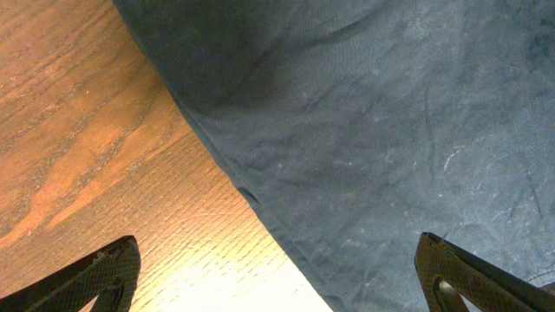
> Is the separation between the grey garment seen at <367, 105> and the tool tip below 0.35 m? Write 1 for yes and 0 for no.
1
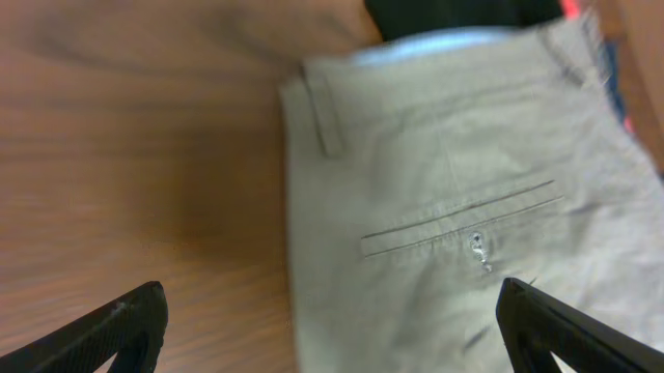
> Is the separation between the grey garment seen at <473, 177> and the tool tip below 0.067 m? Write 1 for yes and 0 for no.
0
